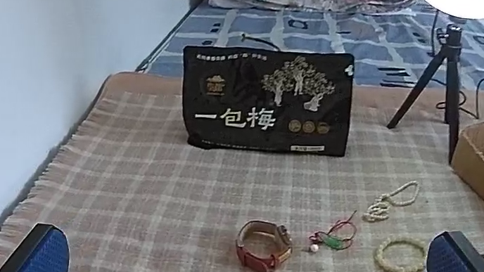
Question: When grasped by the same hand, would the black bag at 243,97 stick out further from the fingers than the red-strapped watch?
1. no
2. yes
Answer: 2

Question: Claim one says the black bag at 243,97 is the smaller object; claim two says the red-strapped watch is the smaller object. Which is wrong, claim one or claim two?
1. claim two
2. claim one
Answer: 2

